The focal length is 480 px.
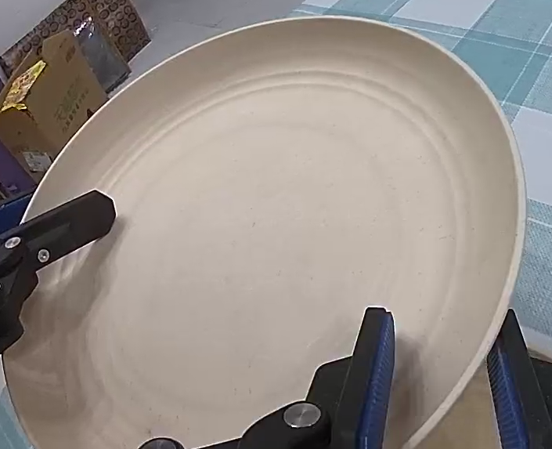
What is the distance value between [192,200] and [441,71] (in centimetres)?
10.7

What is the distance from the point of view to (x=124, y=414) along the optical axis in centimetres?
15.7

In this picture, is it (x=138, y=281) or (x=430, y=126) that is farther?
(x=138, y=281)

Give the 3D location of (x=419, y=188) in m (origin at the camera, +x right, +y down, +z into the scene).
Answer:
(0.046, -0.012, 0.151)

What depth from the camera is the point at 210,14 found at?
1.627m

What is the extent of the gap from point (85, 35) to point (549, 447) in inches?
64.64

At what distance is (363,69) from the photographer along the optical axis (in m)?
0.184

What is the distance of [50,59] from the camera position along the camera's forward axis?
114.9 centimetres

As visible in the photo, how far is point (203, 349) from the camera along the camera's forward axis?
161 mm

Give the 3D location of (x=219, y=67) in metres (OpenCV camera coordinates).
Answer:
(-0.029, -0.070, 0.214)

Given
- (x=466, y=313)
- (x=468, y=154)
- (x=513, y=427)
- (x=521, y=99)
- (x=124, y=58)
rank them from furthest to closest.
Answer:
(x=124, y=58)
(x=521, y=99)
(x=468, y=154)
(x=466, y=313)
(x=513, y=427)

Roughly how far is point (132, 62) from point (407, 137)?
163.7 centimetres

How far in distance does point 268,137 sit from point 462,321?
11.0 cm

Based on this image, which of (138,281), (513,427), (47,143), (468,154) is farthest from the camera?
(47,143)

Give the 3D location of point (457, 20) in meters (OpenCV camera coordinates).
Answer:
(0.144, -0.173, 0.357)

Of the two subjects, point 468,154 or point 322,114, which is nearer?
point 468,154

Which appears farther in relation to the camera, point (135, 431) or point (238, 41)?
point (238, 41)

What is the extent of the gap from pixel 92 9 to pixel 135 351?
5.278 feet

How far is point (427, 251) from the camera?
0.138 meters

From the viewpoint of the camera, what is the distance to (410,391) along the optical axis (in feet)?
0.378

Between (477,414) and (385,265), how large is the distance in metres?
0.085

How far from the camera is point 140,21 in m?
1.575

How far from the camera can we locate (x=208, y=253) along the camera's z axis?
6.95 inches
